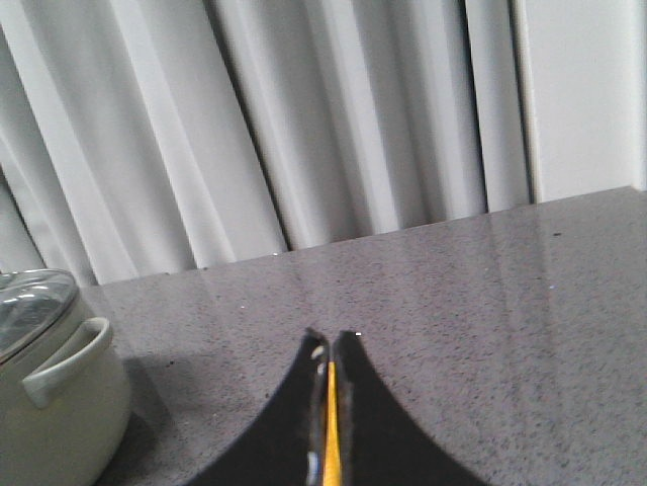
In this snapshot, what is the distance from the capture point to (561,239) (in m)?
0.573

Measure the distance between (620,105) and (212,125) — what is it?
527mm

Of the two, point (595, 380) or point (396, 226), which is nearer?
point (595, 380)

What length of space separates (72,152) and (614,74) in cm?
73.4

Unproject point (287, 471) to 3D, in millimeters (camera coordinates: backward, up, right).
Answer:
(-64, -30, -5)

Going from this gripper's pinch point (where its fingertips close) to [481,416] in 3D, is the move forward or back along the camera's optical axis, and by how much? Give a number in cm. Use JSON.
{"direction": "forward", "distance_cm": 24.3}

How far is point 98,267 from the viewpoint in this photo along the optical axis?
81.7 cm

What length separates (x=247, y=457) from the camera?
0.068 metres

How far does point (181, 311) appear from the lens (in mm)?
654

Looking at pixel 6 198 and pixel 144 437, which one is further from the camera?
pixel 6 198

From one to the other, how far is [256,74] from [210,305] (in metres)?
0.315

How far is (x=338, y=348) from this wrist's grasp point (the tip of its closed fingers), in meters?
0.016

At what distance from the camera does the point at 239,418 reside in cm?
42.8

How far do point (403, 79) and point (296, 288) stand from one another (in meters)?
0.315

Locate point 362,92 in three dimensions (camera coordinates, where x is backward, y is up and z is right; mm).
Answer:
(-664, 187, 47)

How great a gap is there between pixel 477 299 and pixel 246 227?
375 mm

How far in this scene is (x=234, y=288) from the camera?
2.230 feet

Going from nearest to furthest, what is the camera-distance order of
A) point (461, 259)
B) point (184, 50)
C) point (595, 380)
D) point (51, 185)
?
point (595, 380) → point (461, 259) → point (184, 50) → point (51, 185)

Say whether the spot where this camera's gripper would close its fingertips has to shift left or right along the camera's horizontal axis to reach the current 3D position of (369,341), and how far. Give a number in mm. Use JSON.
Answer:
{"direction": "right", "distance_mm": 40}

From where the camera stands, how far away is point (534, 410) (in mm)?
353

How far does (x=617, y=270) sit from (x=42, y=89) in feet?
2.444

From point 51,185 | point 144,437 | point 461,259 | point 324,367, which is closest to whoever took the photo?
point 324,367

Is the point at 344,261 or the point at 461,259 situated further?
the point at 344,261

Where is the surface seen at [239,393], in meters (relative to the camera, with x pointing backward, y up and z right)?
(-0.460, -0.149, -0.082)

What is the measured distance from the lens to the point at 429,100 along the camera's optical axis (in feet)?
2.199

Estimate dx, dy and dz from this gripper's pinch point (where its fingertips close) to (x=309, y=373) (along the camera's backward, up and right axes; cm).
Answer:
(2.6, 0.6, -0.4)

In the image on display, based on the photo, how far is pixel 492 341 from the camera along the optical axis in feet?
1.427
